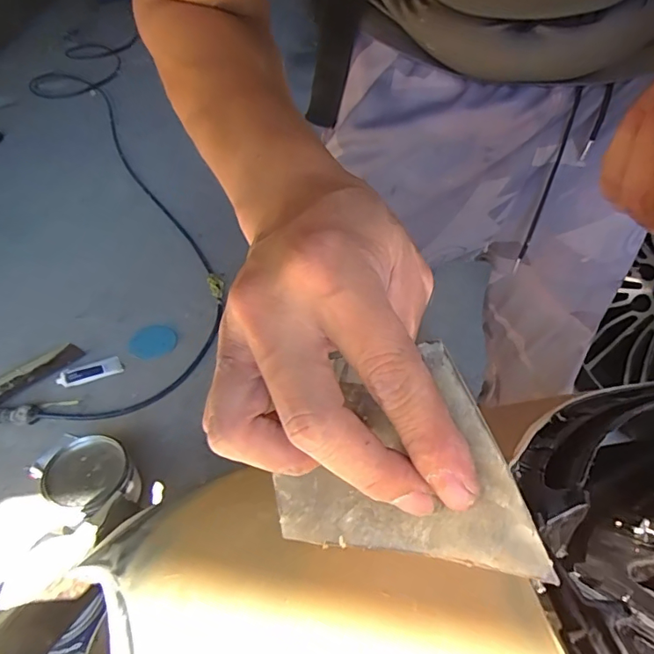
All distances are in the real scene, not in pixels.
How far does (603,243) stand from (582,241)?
1.9 centimetres

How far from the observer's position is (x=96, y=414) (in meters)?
1.061

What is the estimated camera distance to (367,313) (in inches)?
6.08

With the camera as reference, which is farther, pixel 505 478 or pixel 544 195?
pixel 544 195

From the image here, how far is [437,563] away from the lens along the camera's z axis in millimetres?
163

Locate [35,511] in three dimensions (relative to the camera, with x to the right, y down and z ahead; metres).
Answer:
(-0.535, 0.338, 0.898)

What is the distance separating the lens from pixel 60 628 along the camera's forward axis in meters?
0.653

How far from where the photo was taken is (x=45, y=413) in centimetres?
103.6

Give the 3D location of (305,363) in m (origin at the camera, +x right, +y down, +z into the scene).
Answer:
(-0.007, 0.012, 0.155)

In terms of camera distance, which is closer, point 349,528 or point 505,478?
point 505,478

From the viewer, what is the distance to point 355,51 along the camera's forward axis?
17.88 inches

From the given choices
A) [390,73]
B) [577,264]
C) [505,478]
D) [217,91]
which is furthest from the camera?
[577,264]

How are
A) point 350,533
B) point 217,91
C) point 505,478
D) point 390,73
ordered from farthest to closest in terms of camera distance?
point 390,73 > point 217,91 > point 350,533 > point 505,478

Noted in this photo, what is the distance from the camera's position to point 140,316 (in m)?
1.292

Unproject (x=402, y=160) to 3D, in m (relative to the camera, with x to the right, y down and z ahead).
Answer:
(0.070, -0.154, 0.453)

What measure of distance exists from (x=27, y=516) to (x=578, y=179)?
3.346ft

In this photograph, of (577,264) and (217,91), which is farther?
(577,264)

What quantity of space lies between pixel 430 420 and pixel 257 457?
0.058 m

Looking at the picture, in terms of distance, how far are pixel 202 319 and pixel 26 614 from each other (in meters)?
0.754

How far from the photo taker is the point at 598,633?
127 millimetres

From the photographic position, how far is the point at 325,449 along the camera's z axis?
149 mm

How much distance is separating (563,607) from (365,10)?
47.3 centimetres

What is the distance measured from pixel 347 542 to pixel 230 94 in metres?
0.237
